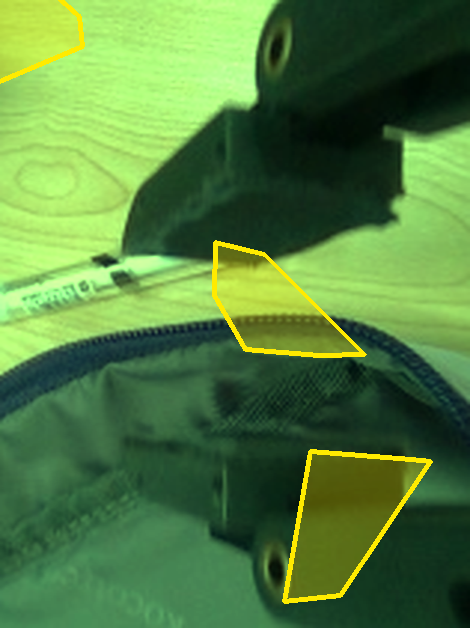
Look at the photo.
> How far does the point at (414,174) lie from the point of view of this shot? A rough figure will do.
That's 16 cm.
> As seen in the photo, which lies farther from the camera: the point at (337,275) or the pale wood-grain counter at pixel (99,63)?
It would be the pale wood-grain counter at pixel (99,63).
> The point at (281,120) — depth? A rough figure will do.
8 cm.
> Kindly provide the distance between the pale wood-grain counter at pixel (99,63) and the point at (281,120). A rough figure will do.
Roughly 14 cm.
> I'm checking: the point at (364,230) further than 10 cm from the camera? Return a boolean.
true
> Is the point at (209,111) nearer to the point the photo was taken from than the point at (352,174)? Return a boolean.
false
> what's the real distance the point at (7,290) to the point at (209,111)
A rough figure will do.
I'd say 8 cm.
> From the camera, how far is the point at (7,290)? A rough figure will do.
It's about 18 cm away.
